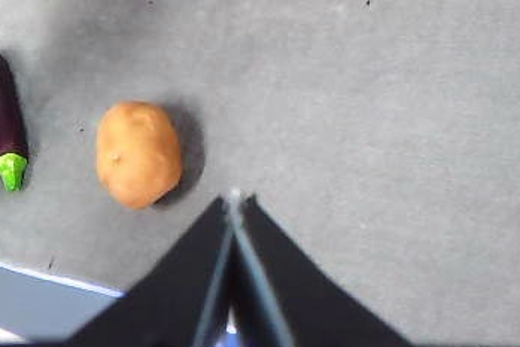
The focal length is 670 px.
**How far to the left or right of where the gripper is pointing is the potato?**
left: 7.2 centimeters

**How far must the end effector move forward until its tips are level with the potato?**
around 32.5 centimeters

